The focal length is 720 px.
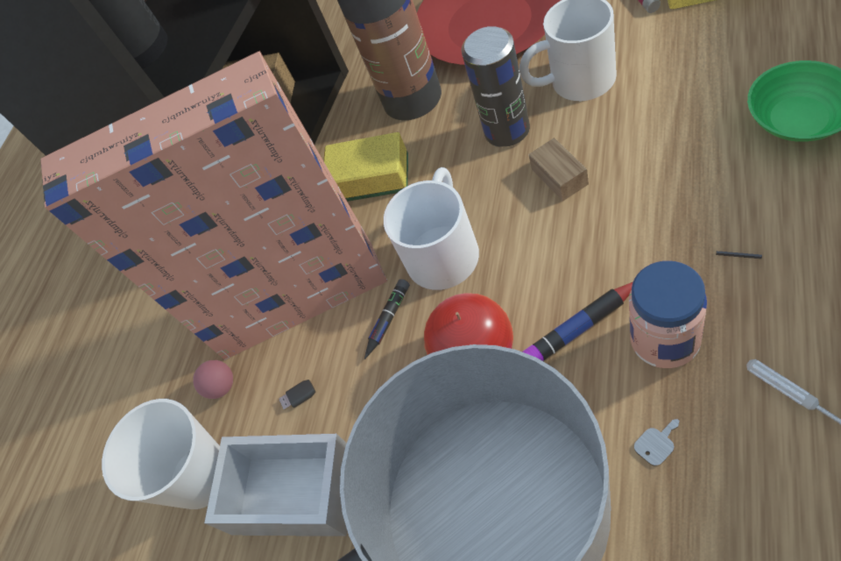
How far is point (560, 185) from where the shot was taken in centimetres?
74.5

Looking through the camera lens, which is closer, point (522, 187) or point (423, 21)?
point (522, 187)

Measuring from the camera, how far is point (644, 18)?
87.0cm

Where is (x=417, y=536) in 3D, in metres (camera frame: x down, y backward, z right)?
(0.221, -0.627, -0.003)

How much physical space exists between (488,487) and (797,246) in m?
0.363

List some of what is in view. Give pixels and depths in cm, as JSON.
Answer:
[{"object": "sponge", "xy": [369, 166], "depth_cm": 81.3}]

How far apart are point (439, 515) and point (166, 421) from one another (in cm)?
27.4

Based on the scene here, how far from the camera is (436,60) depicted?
0.928 m

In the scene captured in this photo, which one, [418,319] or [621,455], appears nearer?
[621,455]

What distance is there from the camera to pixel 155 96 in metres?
0.649

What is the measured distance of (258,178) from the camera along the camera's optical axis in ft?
1.963

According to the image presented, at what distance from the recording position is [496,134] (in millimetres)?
804

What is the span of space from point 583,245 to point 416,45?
0.294 metres

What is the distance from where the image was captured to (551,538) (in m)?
0.597

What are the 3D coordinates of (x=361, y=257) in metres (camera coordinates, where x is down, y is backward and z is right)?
(-0.023, -0.726, -0.059)

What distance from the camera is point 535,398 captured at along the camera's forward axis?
0.634m

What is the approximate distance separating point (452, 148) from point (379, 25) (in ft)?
0.530

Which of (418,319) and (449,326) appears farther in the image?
(418,319)
